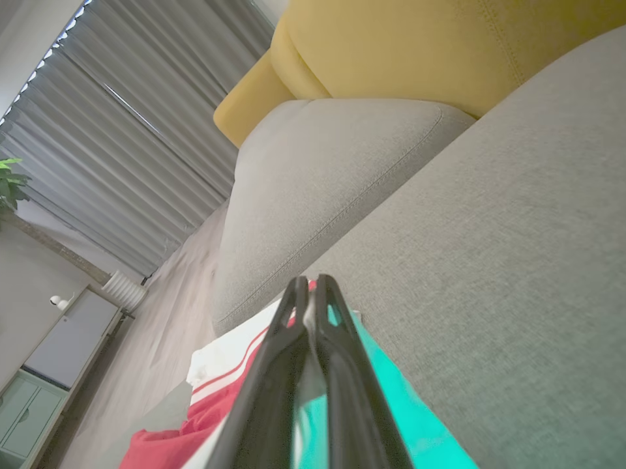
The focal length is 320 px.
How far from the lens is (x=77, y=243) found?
10.997 feet

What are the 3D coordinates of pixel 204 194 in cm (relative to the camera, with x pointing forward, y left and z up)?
(361.3, 121.0, 44.3)

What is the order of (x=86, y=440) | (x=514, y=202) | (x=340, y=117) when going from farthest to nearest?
(x=86, y=440), (x=340, y=117), (x=514, y=202)

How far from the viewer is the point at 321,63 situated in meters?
1.143

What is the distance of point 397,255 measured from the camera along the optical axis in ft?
0.790

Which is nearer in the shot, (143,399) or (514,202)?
(514,202)

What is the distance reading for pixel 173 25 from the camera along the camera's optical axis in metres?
3.021

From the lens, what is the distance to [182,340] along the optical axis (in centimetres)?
158.3

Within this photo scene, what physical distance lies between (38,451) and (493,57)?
8.228 ft

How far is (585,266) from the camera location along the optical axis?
14.3cm

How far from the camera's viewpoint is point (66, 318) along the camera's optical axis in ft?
7.458

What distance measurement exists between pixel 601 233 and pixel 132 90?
12.477 ft

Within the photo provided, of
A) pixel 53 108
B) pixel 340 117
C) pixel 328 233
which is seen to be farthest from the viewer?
pixel 53 108

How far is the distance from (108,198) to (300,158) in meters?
3.502

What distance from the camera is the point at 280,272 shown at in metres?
0.503

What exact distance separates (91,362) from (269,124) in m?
2.058

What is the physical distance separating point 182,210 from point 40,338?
1.919 m

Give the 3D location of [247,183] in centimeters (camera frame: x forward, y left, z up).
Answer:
(102.2, 20.6, 15.9)

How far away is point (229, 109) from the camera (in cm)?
254.2

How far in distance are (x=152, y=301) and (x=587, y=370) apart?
3.092 meters

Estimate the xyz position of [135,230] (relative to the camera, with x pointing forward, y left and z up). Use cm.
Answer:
(364.0, 202.6, 4.0)

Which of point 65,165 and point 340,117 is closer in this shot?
point 340,117

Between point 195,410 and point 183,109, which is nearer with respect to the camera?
point 195,410
